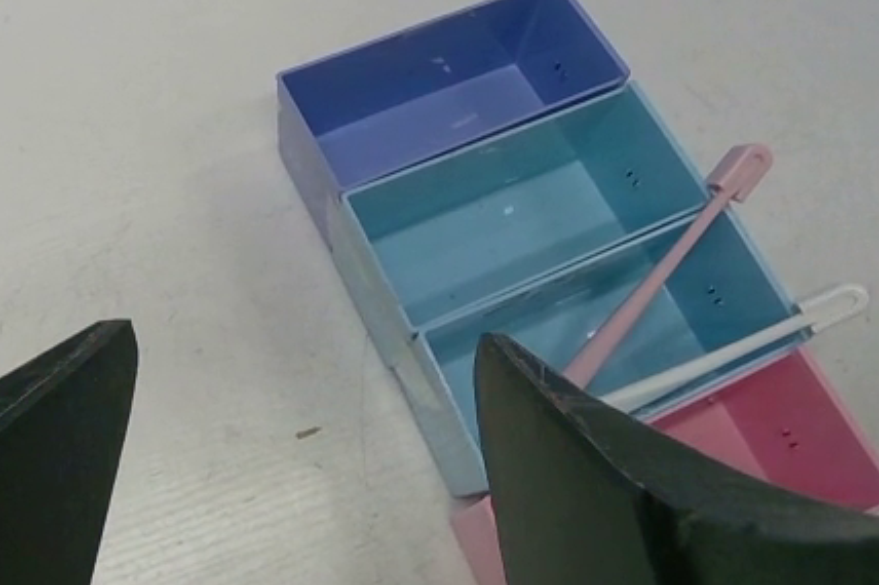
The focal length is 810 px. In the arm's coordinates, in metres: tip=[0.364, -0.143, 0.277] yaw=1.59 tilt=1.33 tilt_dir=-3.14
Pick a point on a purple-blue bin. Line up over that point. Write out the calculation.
Purple-blue bin: at (376, 109)
Where the gripper would land: (277, 524)
Gap right in the image ~ 0.047 m
Gap up in the image ~ 0.230 m
Image right, in the arm's axes = (cos(yaw), sin(yaw)) = (cos(1.59), sin(1.59)) = (-0.019, 1.000)
Image up, in the arm's axes = (-sin(yaw), cos(yaw)) = (-1.000, -0.019)
Move = gap right * image right + gap up * image up = 0.047 * (-0.019, 1.000) + 0.230 * (-1.000, -0.019) = (-0.231, 0.043) m
New position = tip + move = (0.364, -0.143) + (-0.231, 0.043) = (0.133, -0.100) m
Length of the move = sqrt((-0.231)**2 + 0.043**2) = 0.235 m
Lined up already (within 0.02 m)? 0.235 >= 0.02, so no
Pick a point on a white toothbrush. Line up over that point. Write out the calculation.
White toothbrush: at (836, 304)
Where the gripper would land: (277, 524)
Gap right in the image ~ 0.243 m
Gap up in the image ~ 0.087 m
Image right, in the arm's axes = (cos(yaw), sin(yaw)) = (cos(1.59), sin(1.59)) = (-0.019, 1.000)
Image up, in the arm's axes = (-sin(yaw), cos(yaw)) = (-1.000, -0.019)
Move = gap right * image right + gap up * image up = 0.243 * (-0.019, 1.000) + 0.087 * (-1.000, -0.019) = (-0.092, 0.241) m
New position = tip + move = (0.364, -0.143) + (-0.092, 0.241) = (0.272, 0.098) m
Length of the move = sqrt((-0.092)**2 + 0.241**2) = 0.258 m
Lined up already (within 0.02 m)? 0.258 >= 0.02, so no
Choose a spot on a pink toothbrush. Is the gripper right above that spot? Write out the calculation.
Pink toothbrush: at (746, 163)
Where the gripper would land: (277, 524)
Gap right in the image ~ 0.210 m
Gap up in the image ~ 0.153 m
Image right, in the arm's axes = (cos(yaw), sin(yaw)) = (cos(1.59), sin(1.59)) = (-0.019, 1.000)
Image up, in the arm's axes = (-sin(yaw), cos(yaw)) = (-1.000, -0.019)
Move = gap right * image right + gap up * image up = 0.210 * (-0.019, 1.000) + 0.153 * (-1.000, -0.019) = (-0.157, 0.207) m
New position = tip + move = (0.364, -0.143) + (-0.157, 0.207) = (0.207, 0.064) m
Length of the move = sqrt((-0.157)**2 + 0.207**2) = 0.260 m
Lined up (within 0.02 m)? 0.260 >= 0.02, so no
